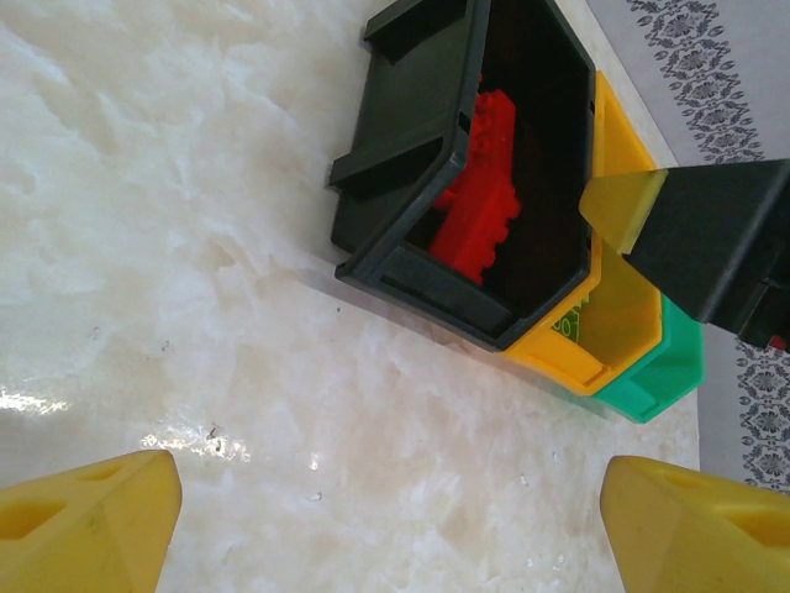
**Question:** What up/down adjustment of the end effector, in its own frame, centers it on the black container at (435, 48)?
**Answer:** It's 7.8 centimeters up.

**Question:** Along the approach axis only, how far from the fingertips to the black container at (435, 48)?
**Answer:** Approximately 17.0 centimeters.

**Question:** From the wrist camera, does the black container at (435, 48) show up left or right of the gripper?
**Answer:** Easy: right.

